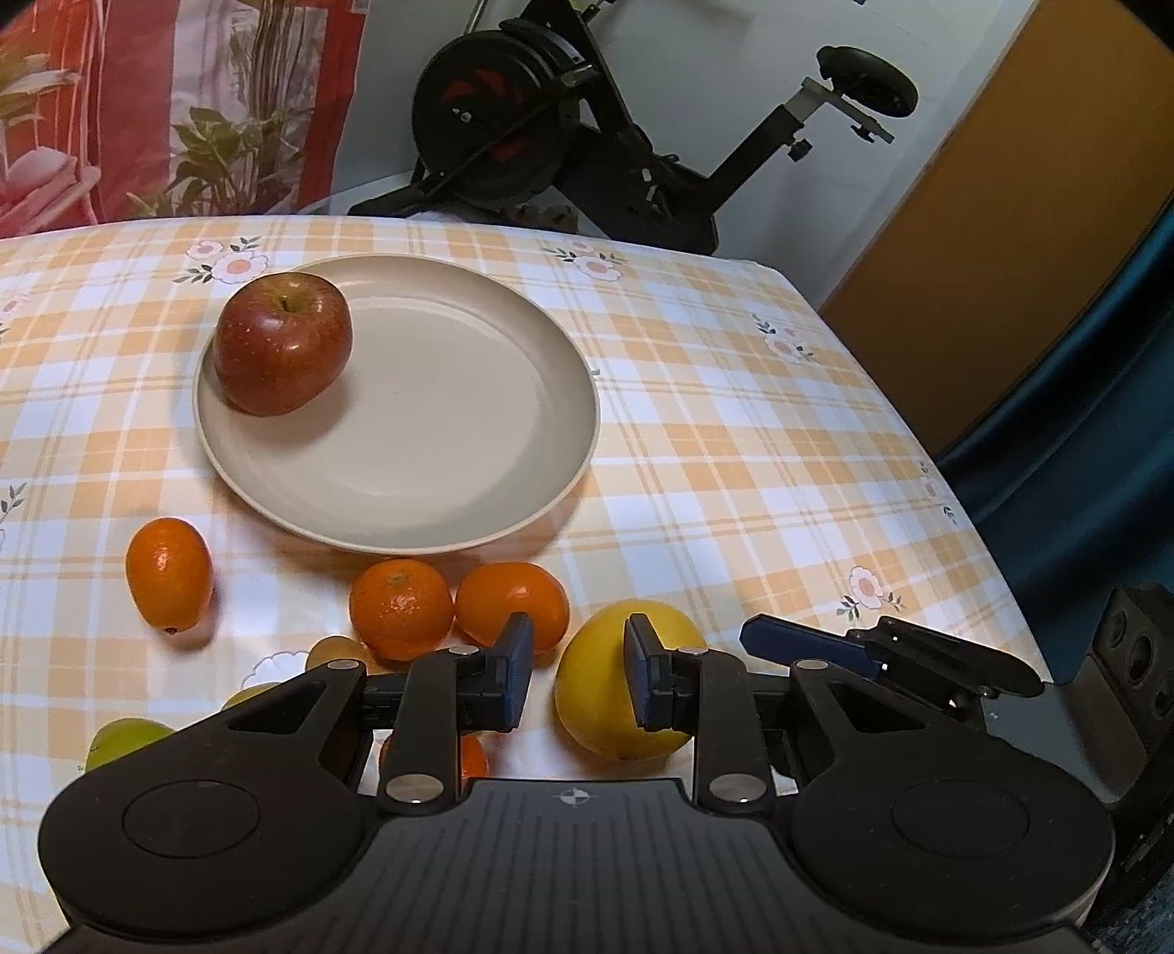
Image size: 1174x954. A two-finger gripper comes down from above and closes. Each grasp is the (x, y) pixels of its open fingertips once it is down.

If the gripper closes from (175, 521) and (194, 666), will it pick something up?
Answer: Yes

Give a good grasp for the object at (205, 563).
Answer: [[124, 633], [237, 547]]

